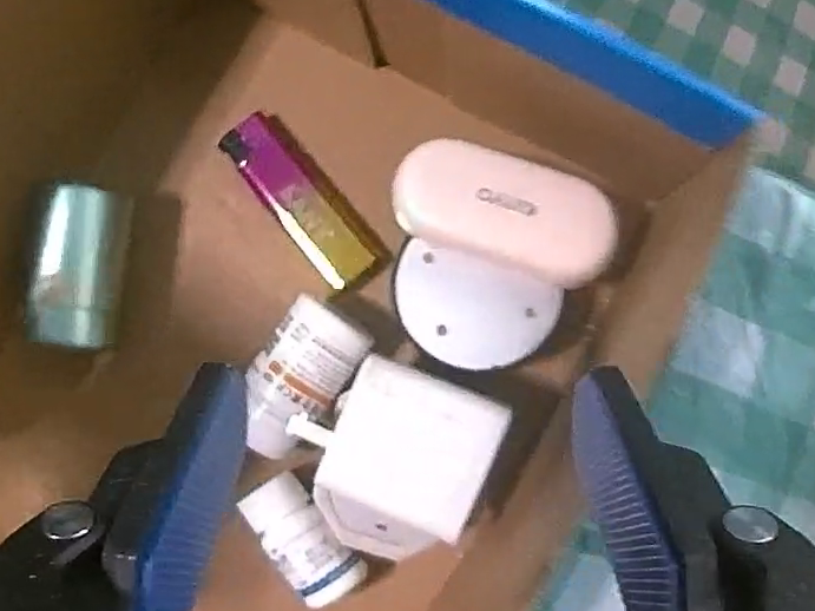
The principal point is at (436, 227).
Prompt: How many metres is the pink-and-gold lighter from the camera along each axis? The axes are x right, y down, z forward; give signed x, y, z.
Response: (-0.040, 0.006, 0.277)

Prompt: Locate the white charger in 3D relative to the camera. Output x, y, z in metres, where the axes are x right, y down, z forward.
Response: (0.002, 0.083, 0.218)

